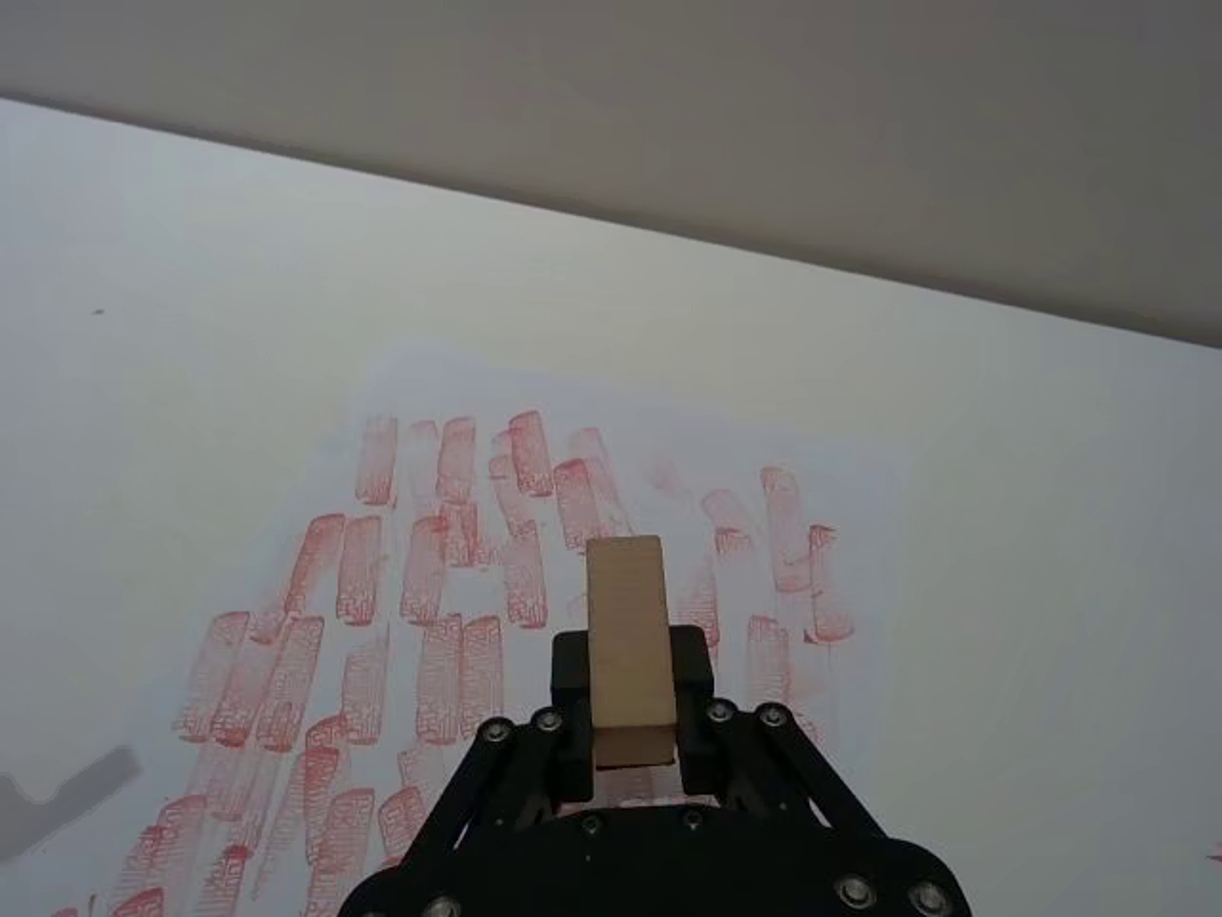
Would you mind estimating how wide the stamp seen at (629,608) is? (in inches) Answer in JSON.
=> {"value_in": 0.7}
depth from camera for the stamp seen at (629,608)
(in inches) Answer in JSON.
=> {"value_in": 6.5}
